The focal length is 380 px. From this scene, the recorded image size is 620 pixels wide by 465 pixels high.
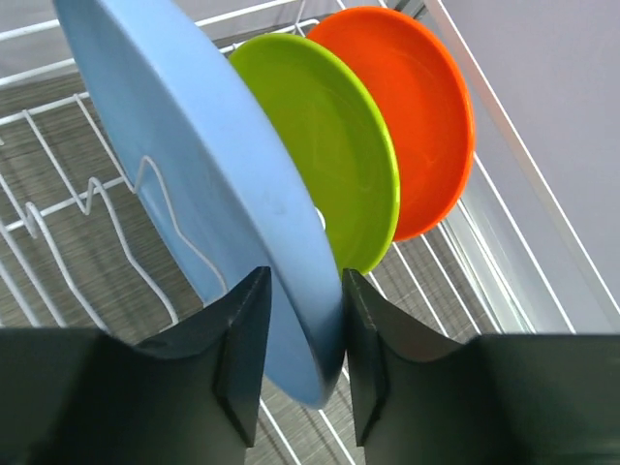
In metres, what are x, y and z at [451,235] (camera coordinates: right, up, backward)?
(0.132, -0.004, -0.357)

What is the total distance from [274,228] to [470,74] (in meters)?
0.225

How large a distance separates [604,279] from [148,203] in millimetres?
407

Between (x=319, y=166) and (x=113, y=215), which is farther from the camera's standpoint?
(x=113, y=215)

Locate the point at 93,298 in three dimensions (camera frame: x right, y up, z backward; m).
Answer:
(-0.142, -0.043, -0.245)

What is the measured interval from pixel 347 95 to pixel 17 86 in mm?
224

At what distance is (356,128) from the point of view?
195mm

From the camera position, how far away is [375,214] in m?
0.205

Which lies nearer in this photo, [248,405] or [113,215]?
[248,405]

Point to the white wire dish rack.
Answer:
(58, 243)

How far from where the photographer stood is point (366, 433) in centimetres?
9.3

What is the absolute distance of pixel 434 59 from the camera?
0.665 feet

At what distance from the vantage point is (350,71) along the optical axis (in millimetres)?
174

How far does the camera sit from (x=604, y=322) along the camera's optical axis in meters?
0.377

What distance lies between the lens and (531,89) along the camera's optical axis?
34.5cm

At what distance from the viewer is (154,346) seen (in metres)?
0.072

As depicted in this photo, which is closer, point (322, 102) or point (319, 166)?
point (322, 102)

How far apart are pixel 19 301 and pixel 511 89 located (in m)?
0.430
